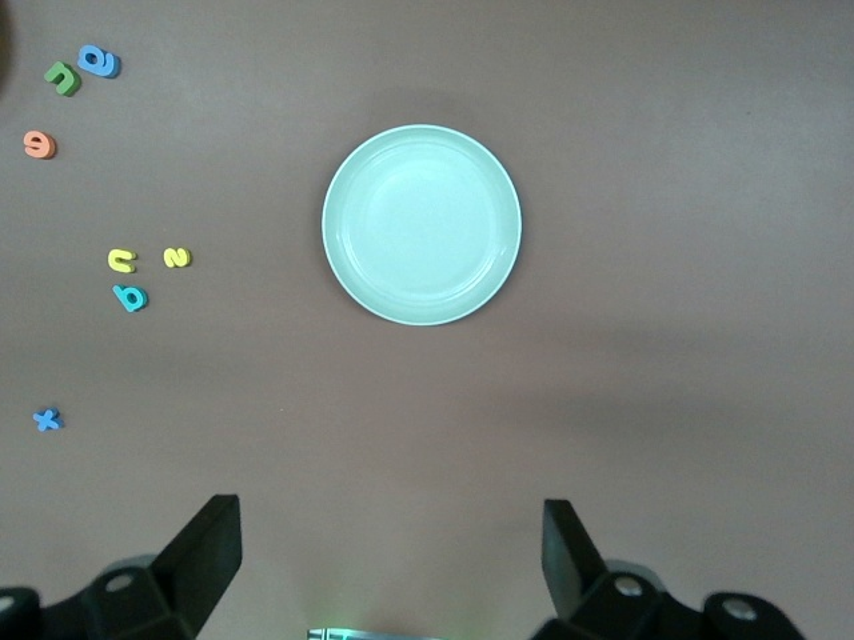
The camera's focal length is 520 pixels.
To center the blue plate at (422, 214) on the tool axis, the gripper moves zero inches right and five inches up.
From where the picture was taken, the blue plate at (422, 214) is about twenty-one inches away.
